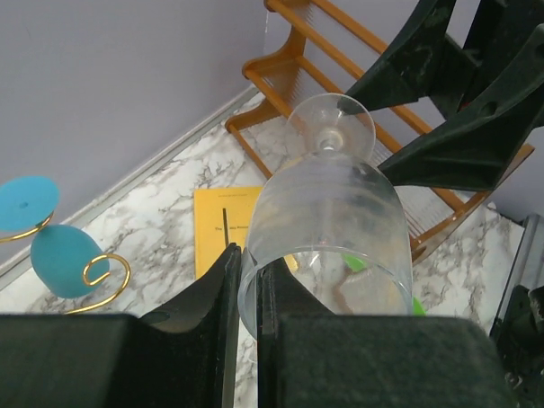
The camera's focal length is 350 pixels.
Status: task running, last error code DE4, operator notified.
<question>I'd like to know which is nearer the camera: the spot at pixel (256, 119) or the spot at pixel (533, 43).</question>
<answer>The spot at pixel (533, 43).</answer>
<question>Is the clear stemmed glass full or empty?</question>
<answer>The clear stemmed glass is empty.</answer>
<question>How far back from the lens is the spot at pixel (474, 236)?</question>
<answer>~73.4 cm.</answer>
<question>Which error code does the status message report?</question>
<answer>DE4</answer>
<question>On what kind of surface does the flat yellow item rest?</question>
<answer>The flat yellow item rests on a white surface with a grey marbled pattern.</answer>
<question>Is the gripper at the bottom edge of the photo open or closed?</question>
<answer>Nearly fully closed</answer>
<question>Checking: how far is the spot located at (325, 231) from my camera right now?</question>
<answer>~13.1 cm.</answer>
